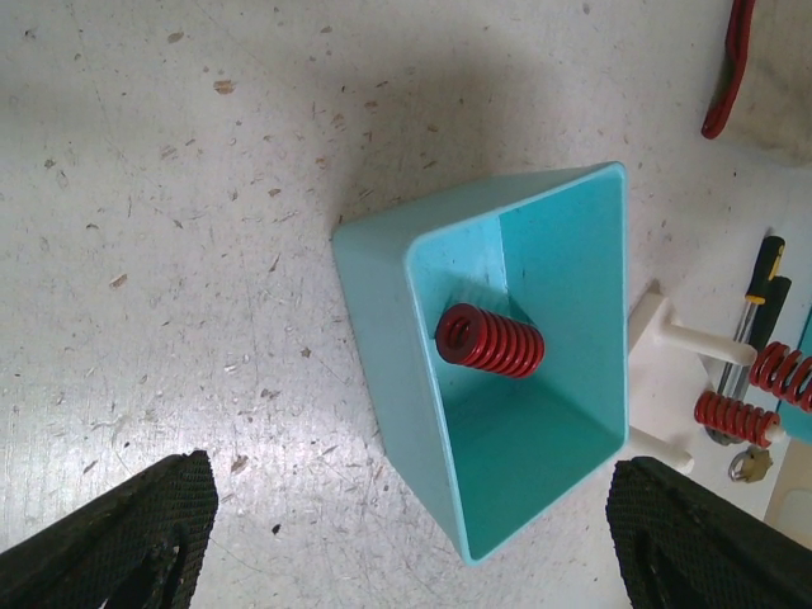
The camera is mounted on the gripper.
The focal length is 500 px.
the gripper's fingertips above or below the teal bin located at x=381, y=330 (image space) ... below
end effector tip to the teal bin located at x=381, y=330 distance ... 97 millimeters
